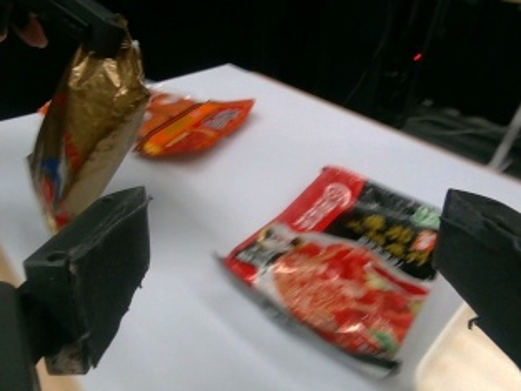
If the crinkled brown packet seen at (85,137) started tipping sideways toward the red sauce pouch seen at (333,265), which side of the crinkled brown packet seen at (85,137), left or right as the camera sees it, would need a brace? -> Right
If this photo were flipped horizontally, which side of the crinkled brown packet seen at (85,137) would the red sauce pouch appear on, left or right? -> Left
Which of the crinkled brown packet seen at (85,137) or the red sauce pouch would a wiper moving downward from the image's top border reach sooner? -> The crinkled brown packet
